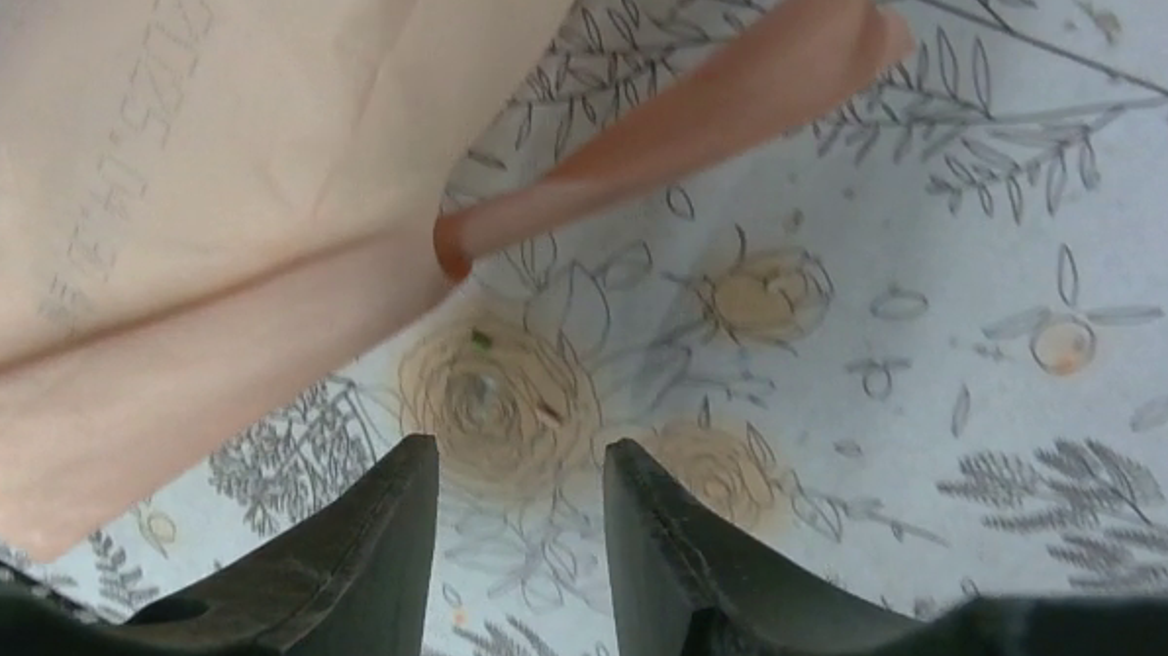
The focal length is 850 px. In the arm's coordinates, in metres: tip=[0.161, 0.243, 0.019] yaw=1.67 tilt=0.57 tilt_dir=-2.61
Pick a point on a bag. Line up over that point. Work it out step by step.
Bag: at (108, 183)
Spot straight below the gripper: (540, 422)
Error right in the image ≈ -0.055 m
Error up in the image ≈ 0.051 m
Image right, in the arm's axes = (cos(yaw), sin(yaw)) = (cos(1.67), sin(1.67)) = (-0.099, 0.995)
Image up, in the arm's axes = (-sin(yaw), cos(yaw)) = (-0.995, -0.099)
Move = error right * image right + error up * image up = -0.055 * (-0.099, 0.995) + 0.051 * (-0.995, -0.099) = (-0.045, -0.060) m
New position = tip + move = (0.161, 0.243) + (-0.045, -0.060) = (0.116, 0.183) m
Distance to move = sqrt((-0.045)^2 + (-0.060)^2) = 0.075 m
Lined up before moving (within 0.02 m)? 0.075 >= 0.02, so no
